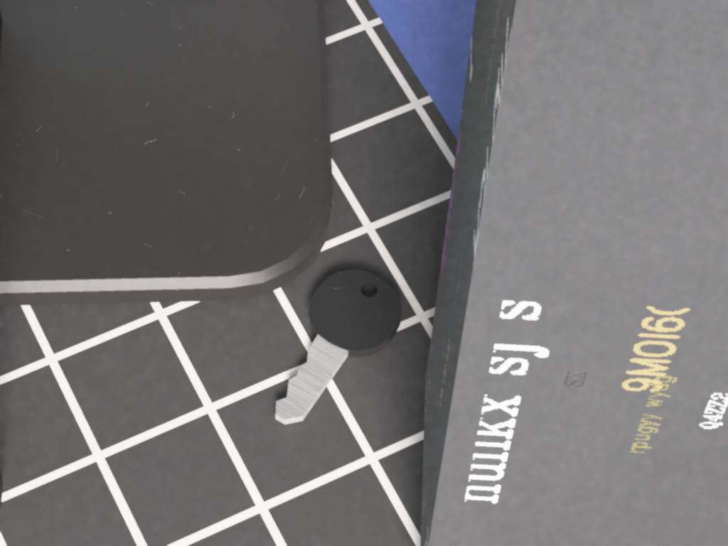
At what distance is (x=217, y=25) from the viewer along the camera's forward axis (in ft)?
1.666

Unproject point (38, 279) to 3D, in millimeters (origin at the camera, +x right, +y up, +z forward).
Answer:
(-77, -1, 467)

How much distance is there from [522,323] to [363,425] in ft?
0.454

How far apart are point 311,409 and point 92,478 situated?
0.174 feet

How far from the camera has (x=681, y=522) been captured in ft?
1.295

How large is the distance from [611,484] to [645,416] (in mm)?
29

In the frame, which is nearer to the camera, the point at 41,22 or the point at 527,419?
the point at 527,419

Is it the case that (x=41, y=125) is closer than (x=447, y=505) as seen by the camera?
No

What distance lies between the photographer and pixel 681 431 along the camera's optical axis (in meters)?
0.360

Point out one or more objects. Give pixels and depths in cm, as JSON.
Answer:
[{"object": "key", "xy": [340, 335], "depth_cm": 47.0}]

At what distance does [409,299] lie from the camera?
0.480m

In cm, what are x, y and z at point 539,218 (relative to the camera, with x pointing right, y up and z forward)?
(2.7, 0.8, 30.1)

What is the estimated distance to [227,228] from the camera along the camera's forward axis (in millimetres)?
477

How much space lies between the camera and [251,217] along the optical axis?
478 mm

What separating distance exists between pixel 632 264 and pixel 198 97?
207mm

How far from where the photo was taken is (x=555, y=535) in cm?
40.3

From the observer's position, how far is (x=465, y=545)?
409 millimetres

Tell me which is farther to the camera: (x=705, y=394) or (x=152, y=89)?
(x=152, y=89)
